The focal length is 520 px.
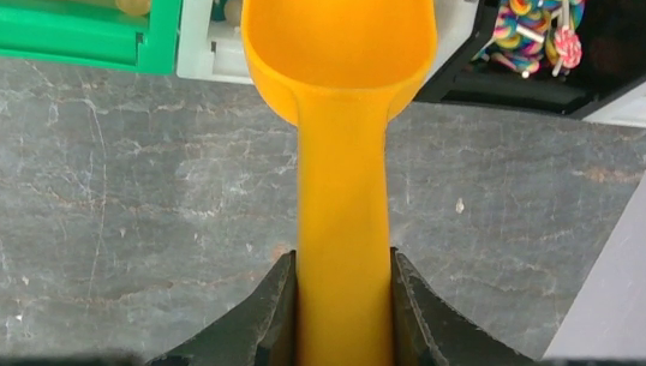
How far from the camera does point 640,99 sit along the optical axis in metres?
0.31

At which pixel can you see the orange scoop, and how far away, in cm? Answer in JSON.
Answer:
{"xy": [340, 23], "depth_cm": 15.4}

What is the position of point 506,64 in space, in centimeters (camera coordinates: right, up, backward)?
(10.2, 6.6, -28.5)

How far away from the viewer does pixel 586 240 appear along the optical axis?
0.40 m

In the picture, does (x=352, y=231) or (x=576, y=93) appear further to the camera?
(x=576, y=93)

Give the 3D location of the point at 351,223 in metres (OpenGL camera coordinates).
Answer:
(0.007, -0.010, -0.124)

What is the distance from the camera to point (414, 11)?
15.8 cm

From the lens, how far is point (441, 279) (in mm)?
370

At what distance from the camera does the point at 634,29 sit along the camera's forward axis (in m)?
0.28

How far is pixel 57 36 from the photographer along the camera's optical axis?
0.22m

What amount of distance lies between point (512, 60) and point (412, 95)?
161 mm

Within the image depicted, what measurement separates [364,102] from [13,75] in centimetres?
20.0

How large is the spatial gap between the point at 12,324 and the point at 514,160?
0.33 metres

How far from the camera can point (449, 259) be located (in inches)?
14.42

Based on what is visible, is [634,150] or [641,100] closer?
[641,100]

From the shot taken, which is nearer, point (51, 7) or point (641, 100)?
point (51, 7)

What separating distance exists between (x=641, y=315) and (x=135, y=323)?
38.6cm

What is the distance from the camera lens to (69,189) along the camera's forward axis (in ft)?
0.92

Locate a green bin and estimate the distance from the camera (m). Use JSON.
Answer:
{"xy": [1, 17], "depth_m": 0.210}
